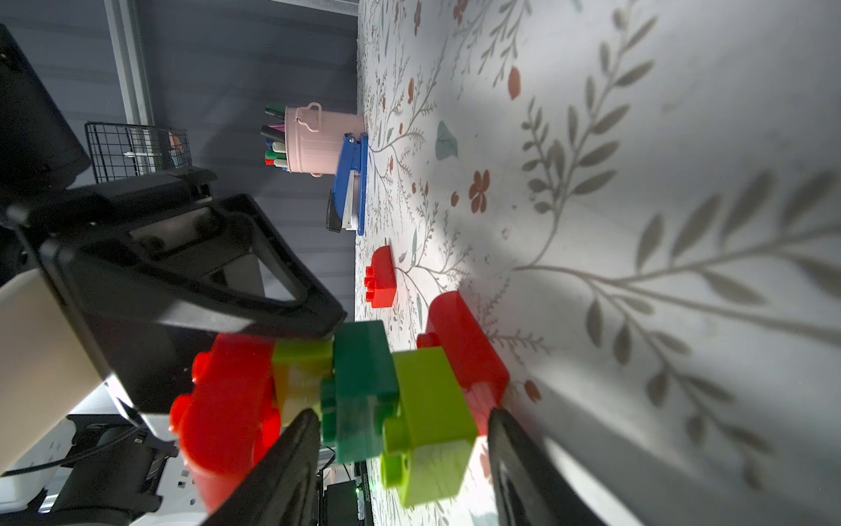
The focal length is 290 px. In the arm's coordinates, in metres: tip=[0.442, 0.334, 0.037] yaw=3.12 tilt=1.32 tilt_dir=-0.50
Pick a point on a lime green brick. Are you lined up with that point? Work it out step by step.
Lime green brick: at (430, 433)
Going straight down, the gripper lands at: (409, 426)
Gap right in the picture ≈ 0.015 m
Gap up in the picture ≈ 0.005 m (as if seen from straight overhead; perspective puts the point's pixel below the landing spot)
Picture right, in the arm's axes = (cos(yaw), sin(yaw)) = (cos(3.12), sin(3.12)) = (-1.000, 0.022)
Picture up, in the arm's axes = (-sin(yaw), cos(yaw)) = (-0.022, -1.000)
Move = gap right · picture right + gap up · picture up = 0.015 · (-1.000, 0.022) + 0.005 · (-0.022, -1.000) = (-0.015, -0.005) m
New position = tip + move = (0.442, 0.334) + (-0.015, -0.005) = (0.427, 0.329) m
Length of the move = √((-0.015)² + (-0.005)²) = 0.016 m
Lined up (within 0.02 m)? 0.016 < 0.02, so yes
